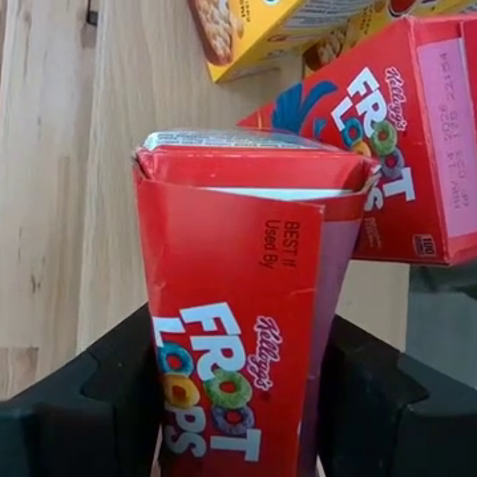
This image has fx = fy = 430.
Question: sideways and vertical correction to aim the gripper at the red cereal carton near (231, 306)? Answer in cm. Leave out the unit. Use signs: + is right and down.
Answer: [-0.4, -2.3]

